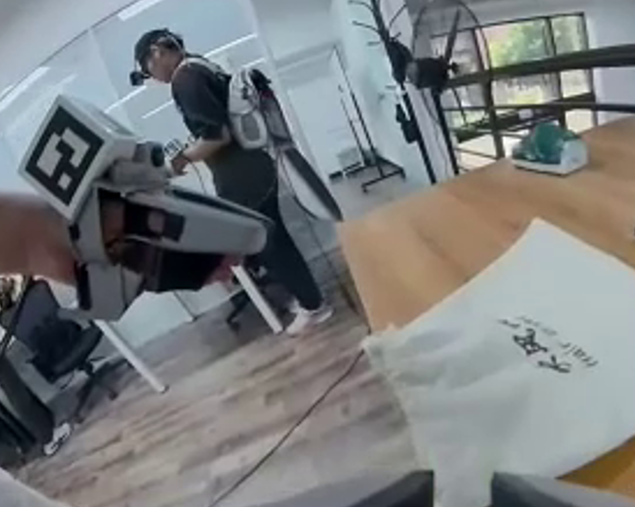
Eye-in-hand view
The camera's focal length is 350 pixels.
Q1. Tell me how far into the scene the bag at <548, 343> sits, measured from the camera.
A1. Around 0.25 metres

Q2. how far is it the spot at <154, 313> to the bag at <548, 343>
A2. Around 3.14 metres

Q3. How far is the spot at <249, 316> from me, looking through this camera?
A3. Around 2.54 metres

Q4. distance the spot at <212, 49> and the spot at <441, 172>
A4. Around 1.85 metres

